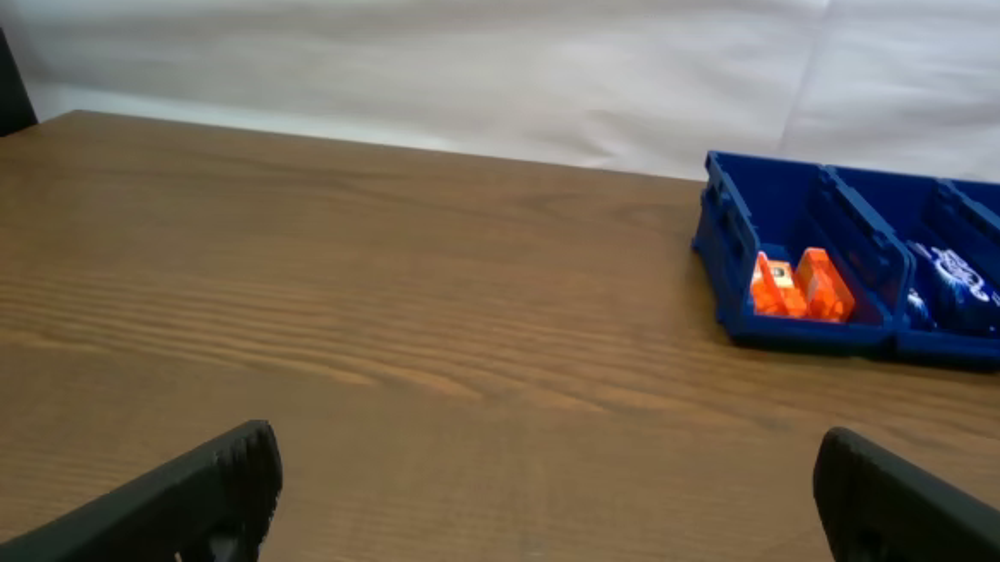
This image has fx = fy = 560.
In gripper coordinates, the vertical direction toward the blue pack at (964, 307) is down.
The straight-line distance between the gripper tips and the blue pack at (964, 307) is 15.2 inches.
